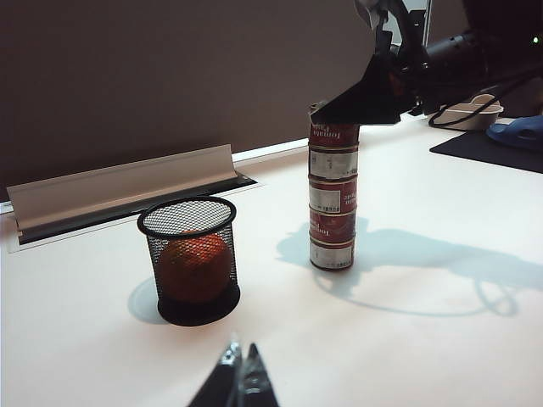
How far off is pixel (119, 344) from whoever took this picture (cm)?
34.9 cm
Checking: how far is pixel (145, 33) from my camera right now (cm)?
63.6 cm
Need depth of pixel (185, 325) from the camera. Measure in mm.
368 mm
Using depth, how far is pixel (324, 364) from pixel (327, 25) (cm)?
72.6 cm
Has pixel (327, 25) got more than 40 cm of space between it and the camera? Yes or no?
yes
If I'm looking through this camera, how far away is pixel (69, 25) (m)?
0.575 m
